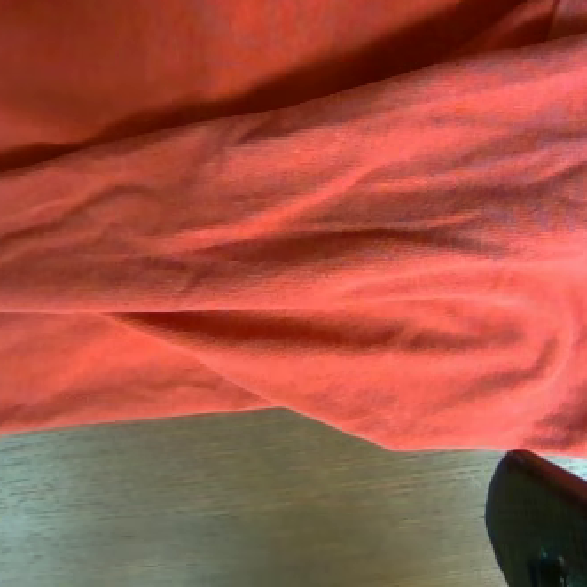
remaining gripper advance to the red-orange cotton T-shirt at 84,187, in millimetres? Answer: Roughly 117 mm.
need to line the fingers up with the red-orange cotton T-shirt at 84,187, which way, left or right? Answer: Left.
